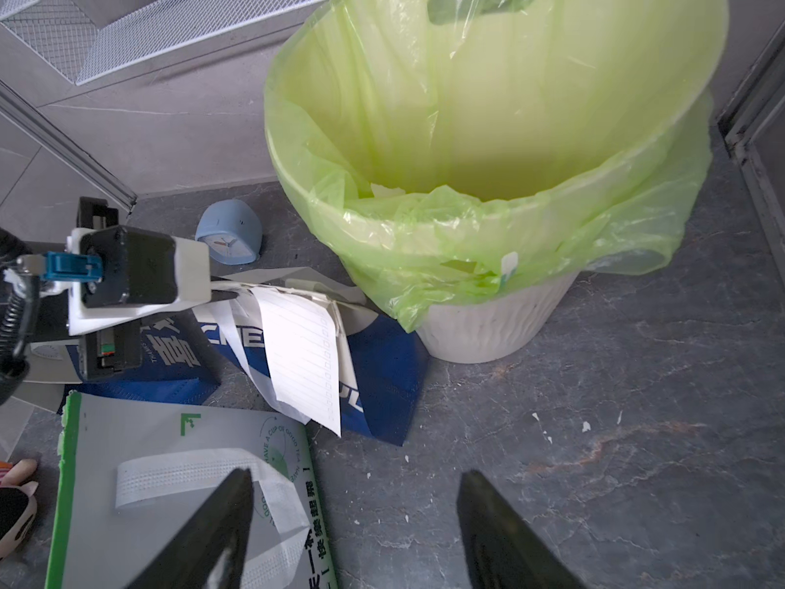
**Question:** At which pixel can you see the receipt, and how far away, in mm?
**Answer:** 302,352, 254 mm

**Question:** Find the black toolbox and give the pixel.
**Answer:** I'd need a view that shows the black toolbox, and this one doesn't.

